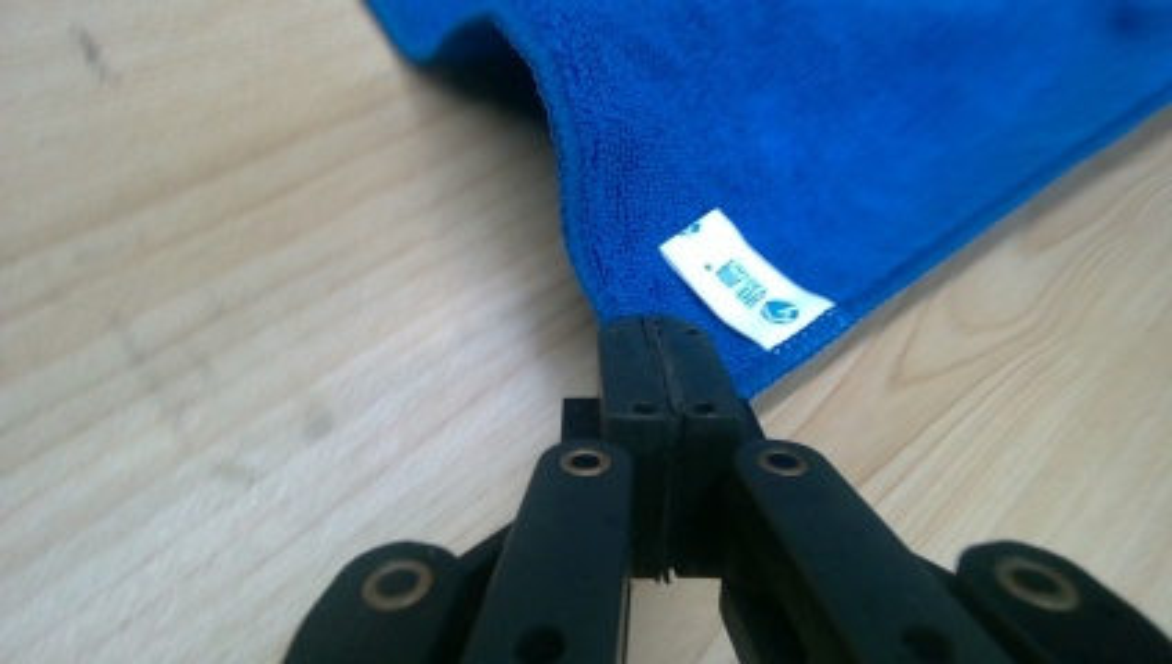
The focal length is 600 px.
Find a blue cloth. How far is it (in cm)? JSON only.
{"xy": [861, 120], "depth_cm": 17.3}
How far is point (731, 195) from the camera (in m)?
0.142
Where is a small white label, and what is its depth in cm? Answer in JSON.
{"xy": [764, 305], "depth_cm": 11.9}
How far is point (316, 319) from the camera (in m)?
0.124
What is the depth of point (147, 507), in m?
0.105
